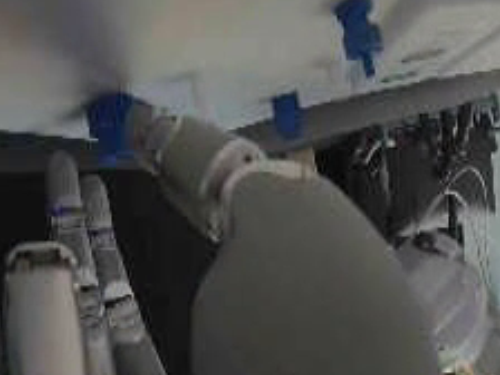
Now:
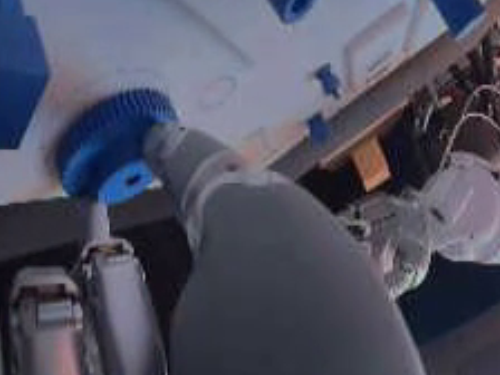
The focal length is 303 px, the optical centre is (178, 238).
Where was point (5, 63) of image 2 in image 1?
moved
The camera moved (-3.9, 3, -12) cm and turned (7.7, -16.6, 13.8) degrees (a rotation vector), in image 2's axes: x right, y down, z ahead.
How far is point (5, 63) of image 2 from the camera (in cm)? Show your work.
Same point in image 1: it moved, so can't triangulate
Depth ≈ 4.7 cm
